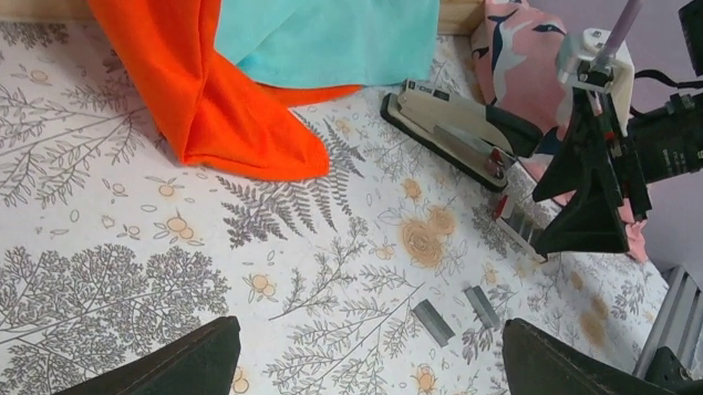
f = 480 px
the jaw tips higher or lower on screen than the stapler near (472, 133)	lower
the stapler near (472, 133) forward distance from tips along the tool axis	30.9 centimeters
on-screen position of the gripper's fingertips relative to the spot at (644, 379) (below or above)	above
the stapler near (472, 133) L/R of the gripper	right
